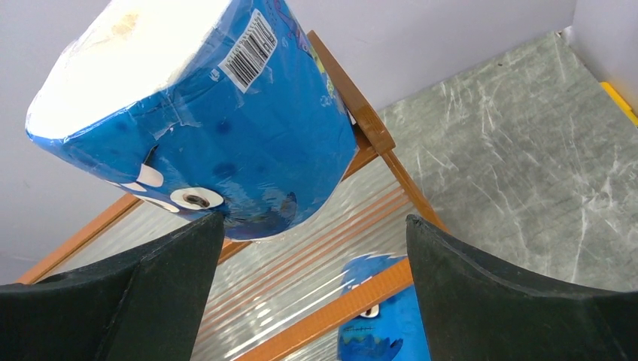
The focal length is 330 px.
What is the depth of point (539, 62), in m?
0.46
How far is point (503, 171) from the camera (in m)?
0.42
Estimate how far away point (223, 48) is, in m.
0.10
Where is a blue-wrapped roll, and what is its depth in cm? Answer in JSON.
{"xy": [186, 105], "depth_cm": 9.8}
